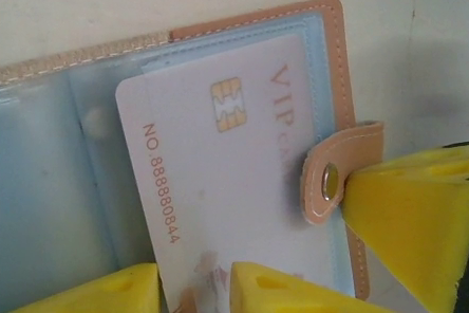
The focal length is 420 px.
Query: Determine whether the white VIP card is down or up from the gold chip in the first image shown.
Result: down
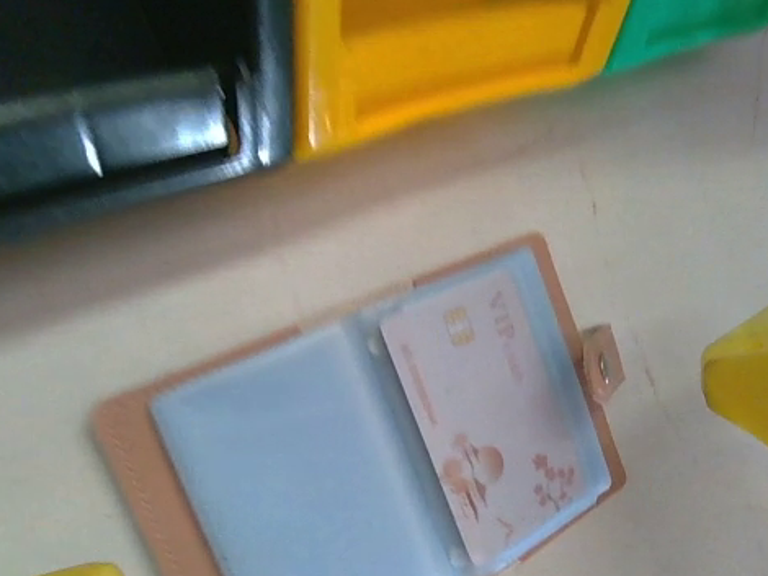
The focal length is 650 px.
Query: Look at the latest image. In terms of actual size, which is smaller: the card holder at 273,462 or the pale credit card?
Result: pale credit card
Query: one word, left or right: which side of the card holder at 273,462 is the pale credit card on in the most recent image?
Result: right
